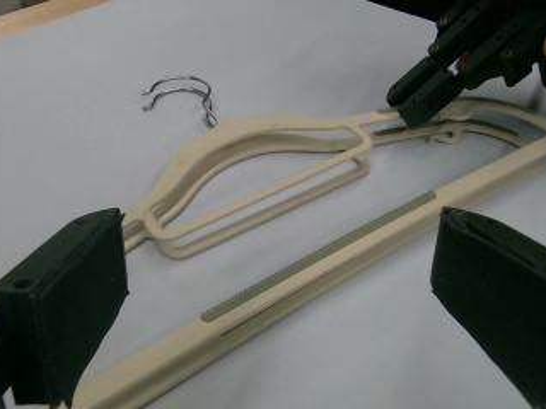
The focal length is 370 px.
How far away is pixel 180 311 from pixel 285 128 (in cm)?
14.7

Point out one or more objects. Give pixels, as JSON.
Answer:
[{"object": "cream hangers", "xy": [280, 166]}]

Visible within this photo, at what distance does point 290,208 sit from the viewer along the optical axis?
0.757 feet

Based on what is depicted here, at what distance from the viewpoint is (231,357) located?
0.168m

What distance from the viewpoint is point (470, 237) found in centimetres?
8.4

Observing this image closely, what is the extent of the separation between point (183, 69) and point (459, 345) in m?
0.288

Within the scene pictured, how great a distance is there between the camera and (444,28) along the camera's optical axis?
0.274m

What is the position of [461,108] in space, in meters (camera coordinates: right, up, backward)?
(0.149, 0.076, -0.306)

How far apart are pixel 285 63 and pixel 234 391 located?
0.285 metres

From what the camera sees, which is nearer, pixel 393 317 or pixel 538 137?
pixel 393 317

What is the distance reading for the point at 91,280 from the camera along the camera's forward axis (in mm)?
75

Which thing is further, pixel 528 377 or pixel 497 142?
pixel 497 142

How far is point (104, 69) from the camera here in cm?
31.0

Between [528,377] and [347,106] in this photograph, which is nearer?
[528,377]

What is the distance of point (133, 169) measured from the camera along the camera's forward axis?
236mm

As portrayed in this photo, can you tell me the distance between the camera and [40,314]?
59 mm

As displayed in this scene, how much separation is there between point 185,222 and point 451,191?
0.166 m

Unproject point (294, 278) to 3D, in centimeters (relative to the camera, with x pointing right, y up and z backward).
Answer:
(1.0, -3.8, -19.0)
